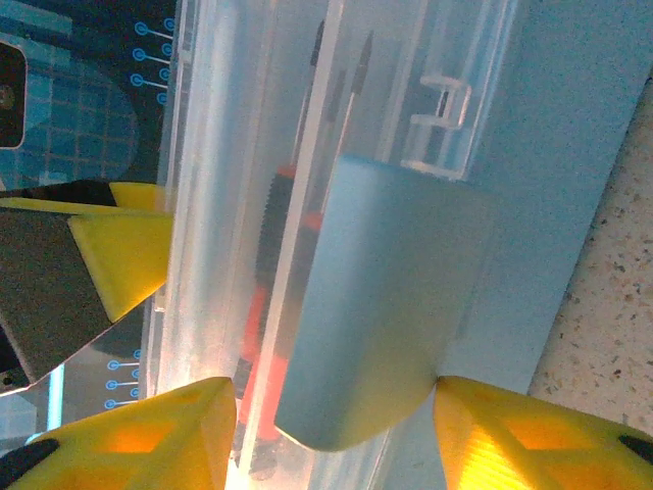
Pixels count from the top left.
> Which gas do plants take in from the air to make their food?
Carbon dioxide
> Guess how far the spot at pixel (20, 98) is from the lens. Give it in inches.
Roughly 6.6 inches
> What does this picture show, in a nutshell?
It shows a close-up of yellow gripper fingers around a light-blue piece on a see-through plastic container of tools.
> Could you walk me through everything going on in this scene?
A clear plastic container holding tools with red and black handles lies beneath two yellow gripper fingers. A smooth light-blue piece sits between the fingers, next to a small clear bracket on the container. A blue surface and a speckled pale one are on the right, with a dark patterned surface and a black and yellow object on the left.
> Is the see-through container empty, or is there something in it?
There is something in it
